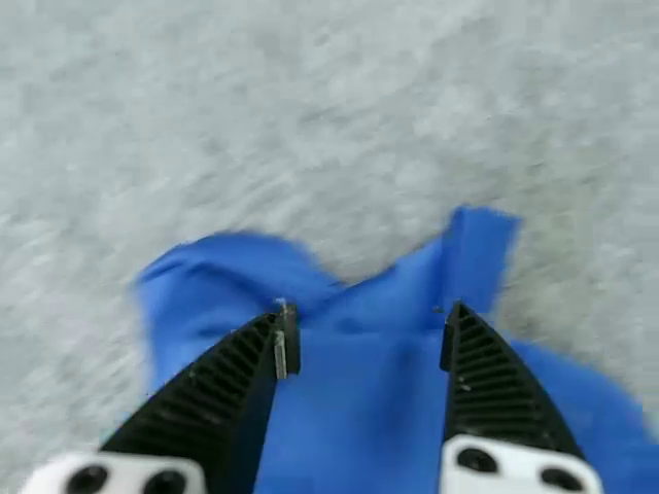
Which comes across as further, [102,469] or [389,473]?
[389,473]

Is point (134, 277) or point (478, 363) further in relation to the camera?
point (134, 277)

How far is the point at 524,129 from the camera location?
0.665 feet

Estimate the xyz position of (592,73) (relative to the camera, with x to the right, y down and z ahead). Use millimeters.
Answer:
(119, -72, 202)

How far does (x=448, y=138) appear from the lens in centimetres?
20.0

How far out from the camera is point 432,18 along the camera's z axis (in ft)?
0.627

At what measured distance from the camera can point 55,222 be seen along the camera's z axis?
186 millimetres

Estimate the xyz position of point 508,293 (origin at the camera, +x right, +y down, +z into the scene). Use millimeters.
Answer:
(87, 24, 213)

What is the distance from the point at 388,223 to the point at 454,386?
0.114 meters

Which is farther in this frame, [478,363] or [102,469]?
[478,363]

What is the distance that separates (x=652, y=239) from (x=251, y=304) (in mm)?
187

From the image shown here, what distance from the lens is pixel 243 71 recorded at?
0.187 metres

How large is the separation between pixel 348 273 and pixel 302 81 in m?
0.083

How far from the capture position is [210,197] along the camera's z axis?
7.66 inches

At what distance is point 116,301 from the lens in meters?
0.192

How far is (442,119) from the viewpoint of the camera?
19.8 cm

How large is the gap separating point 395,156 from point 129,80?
111 millimetres
